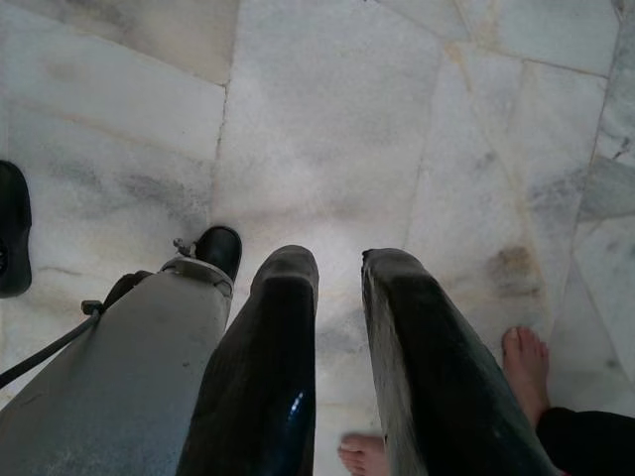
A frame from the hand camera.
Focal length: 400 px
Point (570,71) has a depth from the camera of 67.4 cm.
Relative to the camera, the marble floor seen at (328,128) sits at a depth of 62.7 cm.
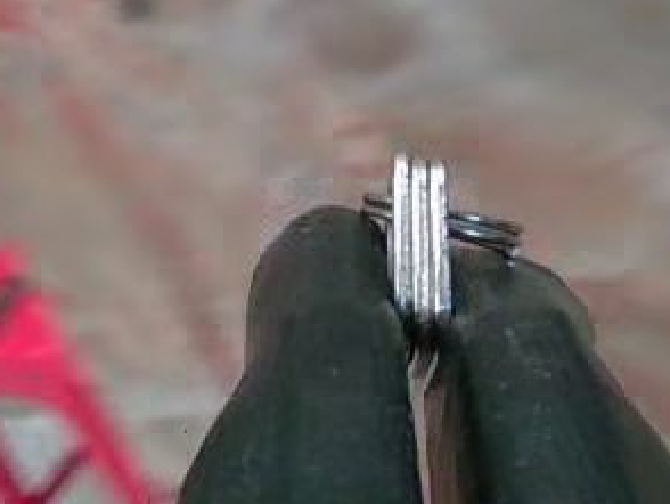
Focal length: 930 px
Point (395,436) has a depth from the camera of 6.3 cm.
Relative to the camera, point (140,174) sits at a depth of 52.6 cm.
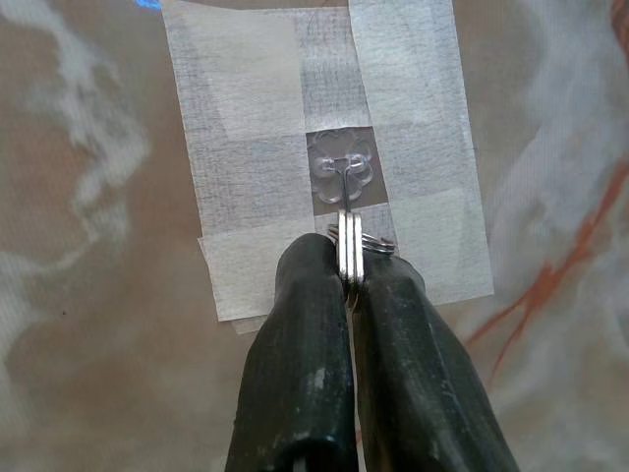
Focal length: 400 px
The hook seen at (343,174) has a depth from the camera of 12.7 cm.
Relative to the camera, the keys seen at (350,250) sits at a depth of 8.9 cm.
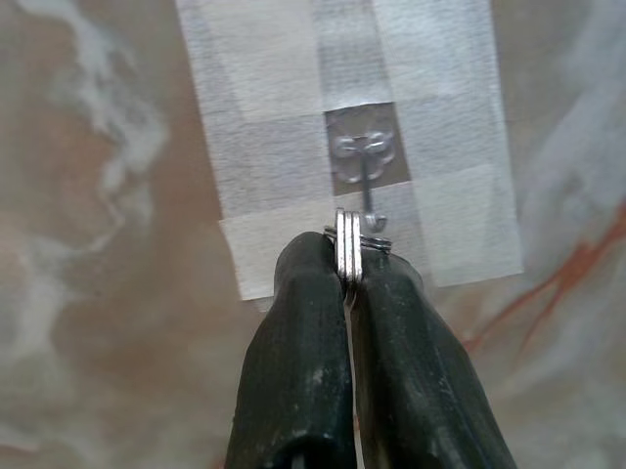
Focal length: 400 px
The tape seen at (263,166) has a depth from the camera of 12.0 cm.
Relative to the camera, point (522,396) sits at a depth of 16.6 cm.
